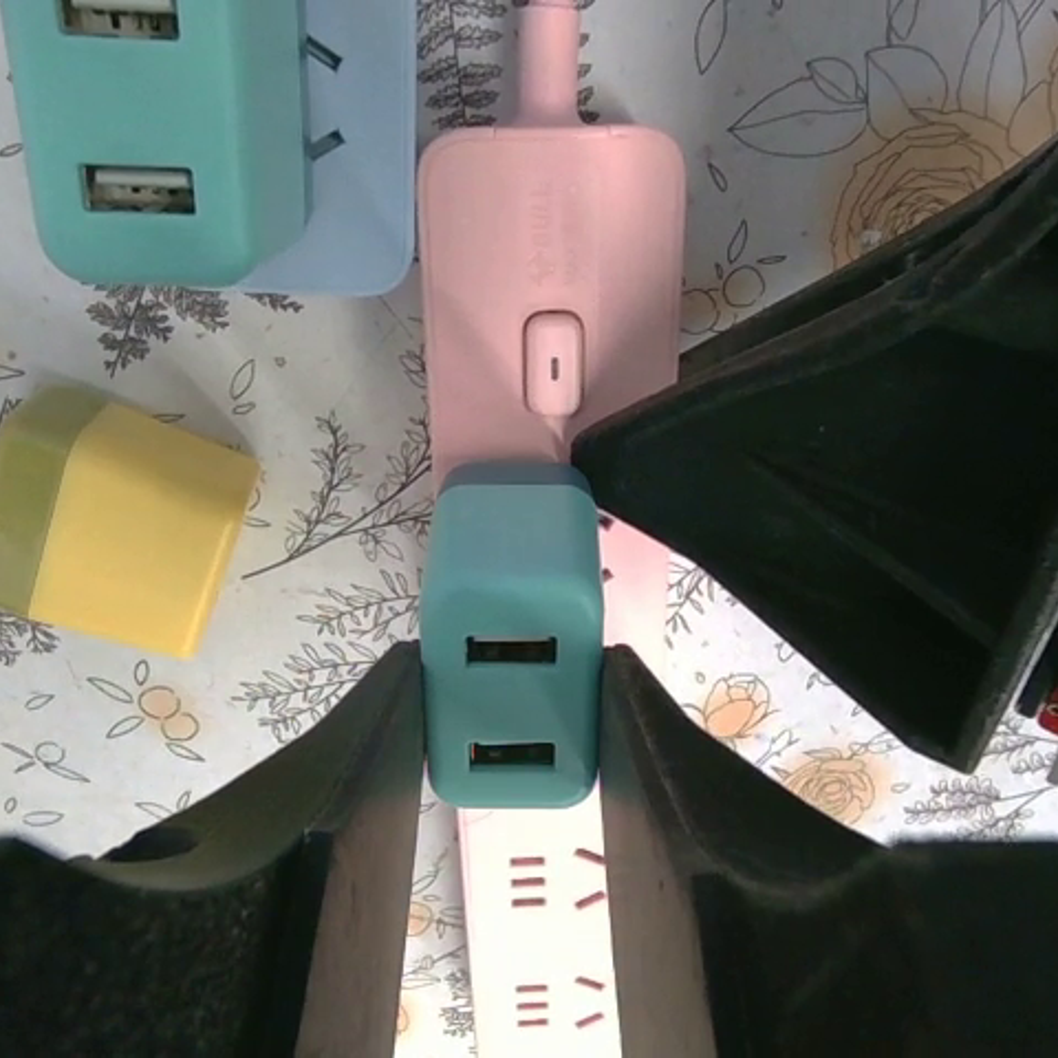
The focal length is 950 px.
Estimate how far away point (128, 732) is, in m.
0.226
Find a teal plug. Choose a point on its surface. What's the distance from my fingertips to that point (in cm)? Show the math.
Where the fingertips would meet: pixel (515, 658), depth ≈ 14.9 cm
Teal plug: pixel (514, 552), depth ≈ 13.4 cm
Forward = object depth − fingertip depth = 13.4 − 14.9 = -1.5 cm
Right of the fingertips ≈ 0.0 cm
Down from the fingertips ≈ -1.7 cm
Distance = √(forward² + right² + down²) = √((-1.5)² + 0.0² + (-1.7)²) = 2.3 cm
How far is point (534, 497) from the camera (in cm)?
14.7
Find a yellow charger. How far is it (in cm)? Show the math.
Pixel: (113, 501)
Opposite edges: (33, 617), (109, 399)
Apparent size = √((109 − 33)² + (617 − 399)²) = 231 px
Real size ≈ 4.4 cm
Distance = focal length × real size ÷ apparent size = 950 × 4.4 ÷ 231 = 18.1 cm
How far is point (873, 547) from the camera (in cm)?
12.7
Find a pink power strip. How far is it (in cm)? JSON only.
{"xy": [554, 192], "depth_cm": 15.2}
